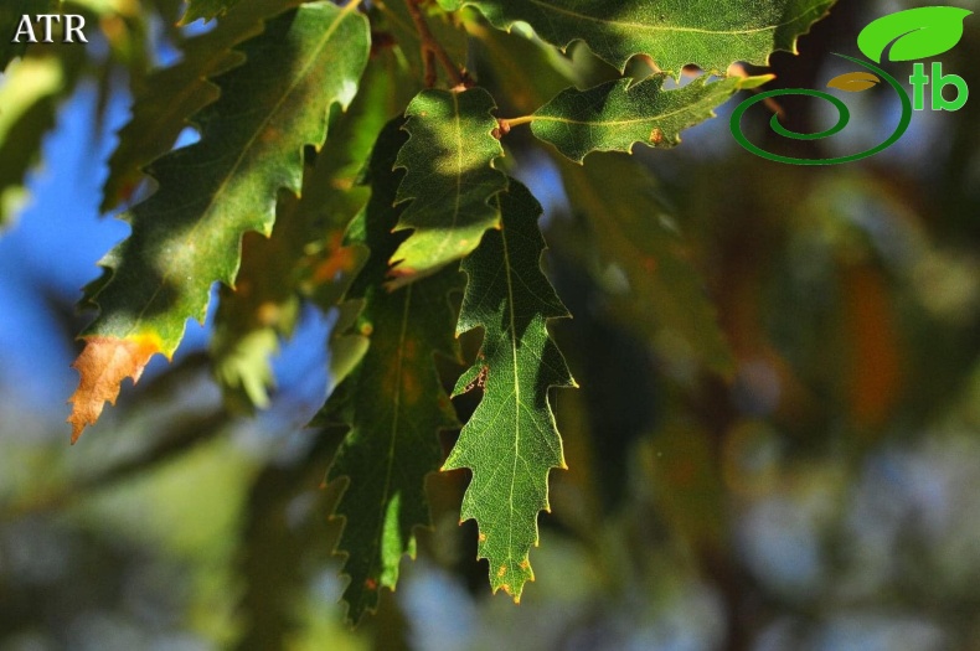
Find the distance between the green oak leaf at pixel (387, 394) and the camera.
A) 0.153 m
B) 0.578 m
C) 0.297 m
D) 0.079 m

C)

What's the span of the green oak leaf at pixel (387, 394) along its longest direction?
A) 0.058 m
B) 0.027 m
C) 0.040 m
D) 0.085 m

D)

